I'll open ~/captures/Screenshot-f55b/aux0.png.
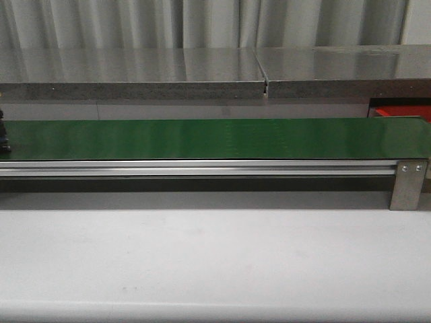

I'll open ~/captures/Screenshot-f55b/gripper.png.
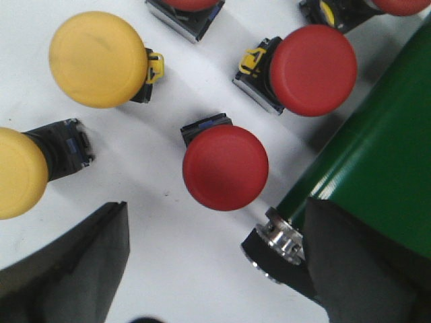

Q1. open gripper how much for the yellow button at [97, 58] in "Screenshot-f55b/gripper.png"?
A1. About 3.8 cm

